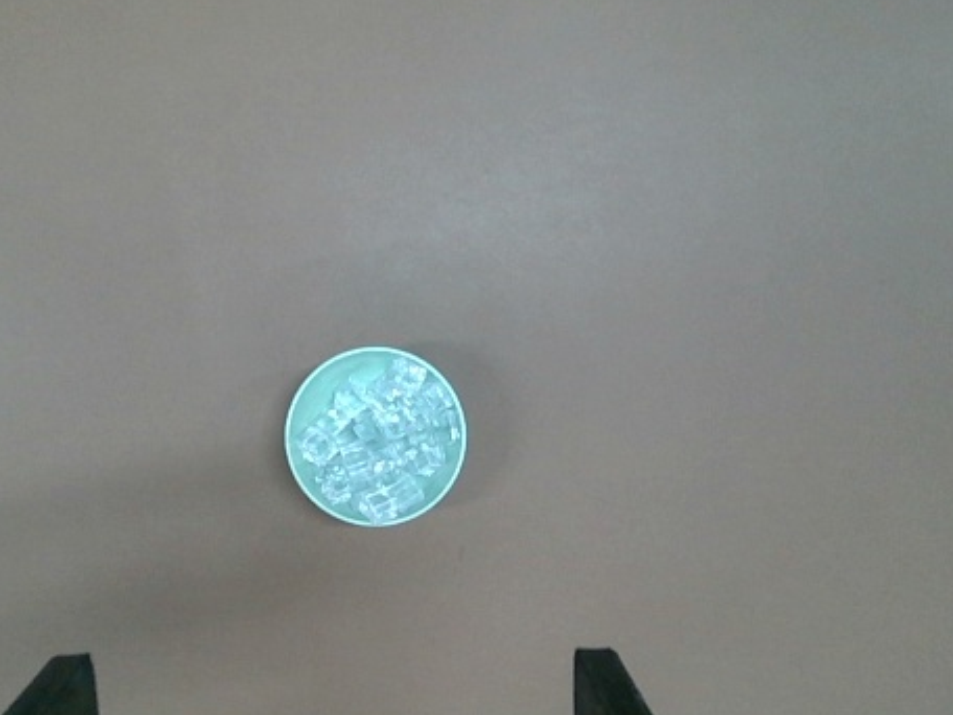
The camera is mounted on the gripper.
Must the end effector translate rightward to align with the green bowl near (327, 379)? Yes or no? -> no
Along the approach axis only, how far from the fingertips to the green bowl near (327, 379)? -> around 44.4 cm
